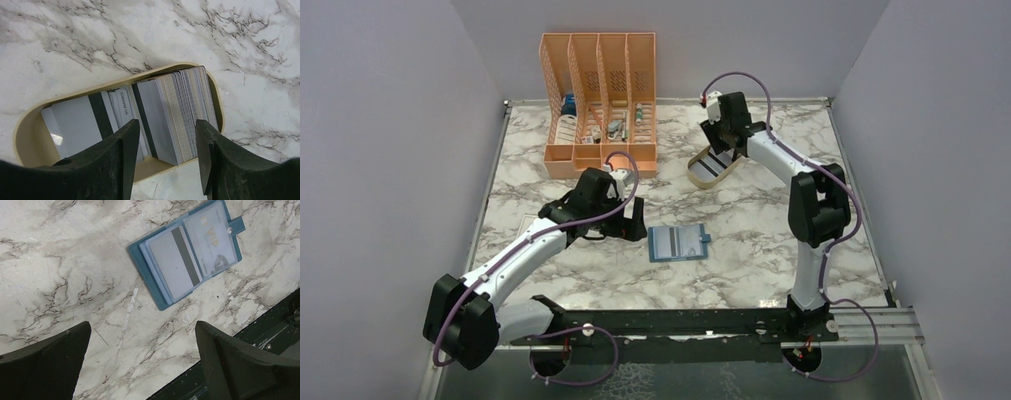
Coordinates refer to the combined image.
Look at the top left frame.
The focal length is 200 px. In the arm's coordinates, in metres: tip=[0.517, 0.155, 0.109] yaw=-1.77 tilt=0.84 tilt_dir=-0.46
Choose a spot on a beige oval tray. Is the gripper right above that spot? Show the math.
Beige oval tray: at (24, 133)
Where the gripper would land: (156, 113)
Error right in the image ≈ -0.115 m
Error up in the image ≈ -0.015 m
Image right, in the arm's axes = (cos(yaw), sin(yaw)) = (cos(-1.77), sin(-1.77)) = (-0.198, -0.980)
Image up, in the arm's axes = (-sin(yaw), cos(yaw)) = (0.980, -0.198)
Move = error right × image right + error up × image up = -0.115 × (-0.198, -0.980) + (-0.015) × (0.980, -0.198) = (0.008, 0.116) m
New position = tip + move = (0.517, 0.155) + (0.008, 0.116) = (0.525, 0.271) m
Distance to move = √(0.008² + 0.116²) = 0.116 m
Lined up (within 0.02 m)? 0.116 ≥ 0.02, so no
